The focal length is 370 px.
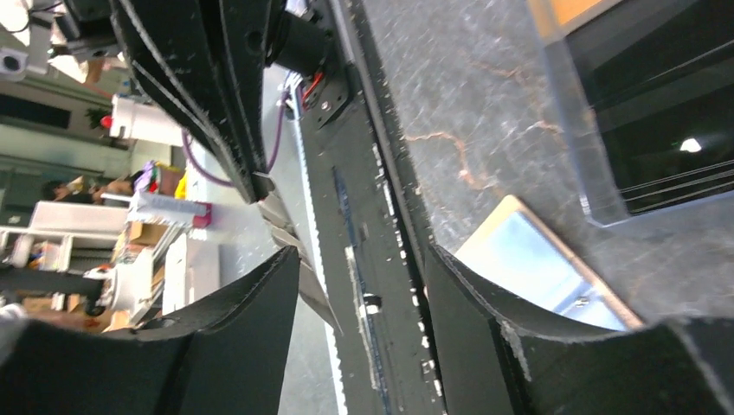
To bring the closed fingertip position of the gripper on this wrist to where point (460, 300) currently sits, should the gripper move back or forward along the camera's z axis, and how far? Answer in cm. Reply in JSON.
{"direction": "back", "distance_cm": 5.3}

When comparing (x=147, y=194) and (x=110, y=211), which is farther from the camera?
(x=110, y=211)

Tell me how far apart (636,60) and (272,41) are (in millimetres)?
346

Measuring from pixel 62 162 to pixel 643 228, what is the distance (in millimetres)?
5610

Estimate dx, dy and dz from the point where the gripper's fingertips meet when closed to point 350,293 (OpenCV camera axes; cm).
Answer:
(-1.4, 6.6, 22.0)

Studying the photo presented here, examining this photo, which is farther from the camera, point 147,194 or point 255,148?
point 147,194

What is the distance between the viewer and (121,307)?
0.866 m

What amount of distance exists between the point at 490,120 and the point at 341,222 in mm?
184

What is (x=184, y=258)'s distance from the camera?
605 mm

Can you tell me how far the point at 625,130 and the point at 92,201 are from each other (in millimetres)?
4704

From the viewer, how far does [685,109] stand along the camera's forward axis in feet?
0.633

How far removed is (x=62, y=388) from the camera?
0.038 m

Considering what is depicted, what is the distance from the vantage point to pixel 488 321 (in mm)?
76

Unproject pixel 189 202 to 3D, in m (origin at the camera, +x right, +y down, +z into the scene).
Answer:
(-0.323, -0.012, 0.687)

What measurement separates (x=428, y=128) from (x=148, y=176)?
364.1cm

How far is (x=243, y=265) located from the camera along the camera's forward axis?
0.564 metres

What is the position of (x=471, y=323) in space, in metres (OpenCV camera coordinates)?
(0.025, 0.027, 0.088)

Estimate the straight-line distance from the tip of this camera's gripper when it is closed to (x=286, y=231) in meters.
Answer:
0.053

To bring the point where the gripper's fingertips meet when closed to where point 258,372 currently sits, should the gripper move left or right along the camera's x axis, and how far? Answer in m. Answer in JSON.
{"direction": "left", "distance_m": 0.026}

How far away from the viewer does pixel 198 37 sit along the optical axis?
0.410 feet

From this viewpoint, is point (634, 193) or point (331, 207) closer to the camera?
point (634, 193)

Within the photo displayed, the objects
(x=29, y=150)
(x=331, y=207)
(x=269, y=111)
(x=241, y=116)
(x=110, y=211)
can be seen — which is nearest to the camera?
(x=241, y=116)

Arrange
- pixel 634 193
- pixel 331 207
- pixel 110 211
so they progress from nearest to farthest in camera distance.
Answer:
pixel 634 193 < pixel 331 207 < pixel 110 211

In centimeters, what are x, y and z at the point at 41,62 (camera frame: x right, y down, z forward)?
(-60.4, -27.3, 69.1)

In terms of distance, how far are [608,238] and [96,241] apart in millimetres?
4030

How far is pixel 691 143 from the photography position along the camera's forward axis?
18.9 cm

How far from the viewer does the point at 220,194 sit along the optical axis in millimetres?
685
